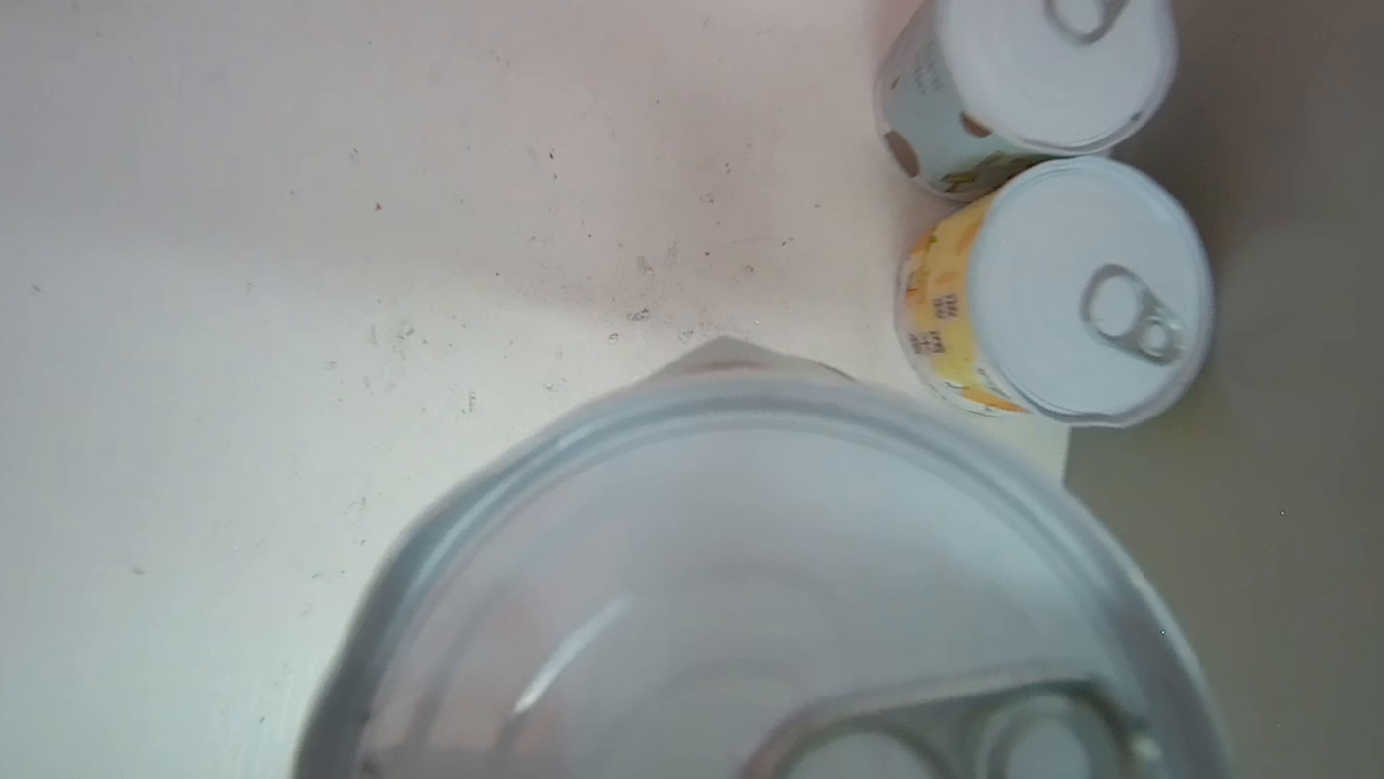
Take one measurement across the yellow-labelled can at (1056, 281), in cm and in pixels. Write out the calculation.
Physical span ~ 7.1 cm
Opposite edges: (1050, 418), (1063, 159)
Span in pixels = sqrt((1063 - 1050)**2 + (418 - 159)**2) = 259 px
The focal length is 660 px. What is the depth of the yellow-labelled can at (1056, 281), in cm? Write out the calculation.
Distance from the camera = focal length * physical span / span in pixels = 660 * 7.1 / 259 = 18.1 cm
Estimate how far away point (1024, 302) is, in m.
0.192
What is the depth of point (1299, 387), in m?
0.166
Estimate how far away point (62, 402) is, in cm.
21.7
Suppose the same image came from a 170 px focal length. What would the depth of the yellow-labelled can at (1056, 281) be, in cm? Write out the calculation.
Distance from the camera = focal length * physical span / span in pixels = 170 * 7.1 / 259 = 4.7 cm
